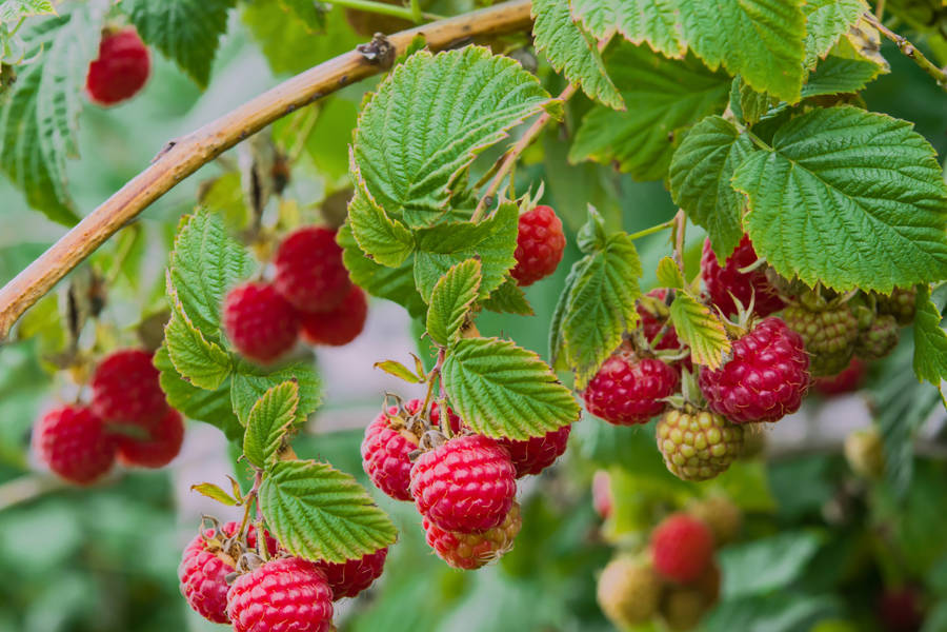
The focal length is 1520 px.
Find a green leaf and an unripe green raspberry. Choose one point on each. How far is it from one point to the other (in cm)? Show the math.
Green leaf: pixel (440, 126), depth ≈ 26.3 cm
Unripe green raspberry: pixel (698, 443), depth ≈ 27.7 cm
Difference in the image plane ≈ 7.3 cm
Depth difference = 27.7 - 26.3 = 1.4 cm
Total distance = √(difference in the image plane² + depth difference²) = √(7.3² + 1.4²) = 7.4 cm
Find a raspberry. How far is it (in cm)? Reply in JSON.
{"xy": [760, 375], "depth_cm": 26.8}
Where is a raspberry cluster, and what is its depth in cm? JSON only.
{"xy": [112, 422], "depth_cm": 38.7}
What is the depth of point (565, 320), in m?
0.280
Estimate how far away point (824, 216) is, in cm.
26.8
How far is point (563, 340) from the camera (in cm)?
28.4
